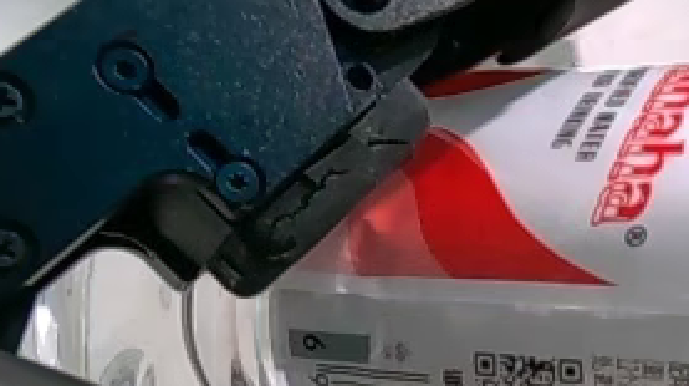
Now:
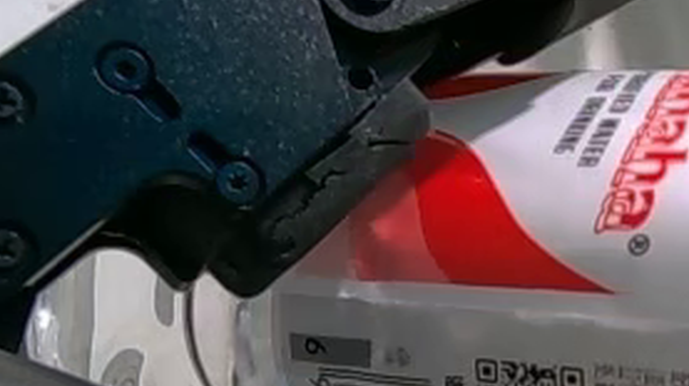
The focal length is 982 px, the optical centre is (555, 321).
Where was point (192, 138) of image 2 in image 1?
on the gripper
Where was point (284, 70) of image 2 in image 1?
on the gripper
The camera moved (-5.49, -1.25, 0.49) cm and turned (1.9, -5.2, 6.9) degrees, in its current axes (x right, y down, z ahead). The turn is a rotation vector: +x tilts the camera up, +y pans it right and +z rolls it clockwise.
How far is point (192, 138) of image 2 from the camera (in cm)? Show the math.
Same point in image 1: it moves with the camera, so can't triangulate
Depth ≈ 7.7 cm
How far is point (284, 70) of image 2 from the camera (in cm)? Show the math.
Same point in image 1: it moves with the camera, so can't triangulate
Depth ≈ 8.2 cm
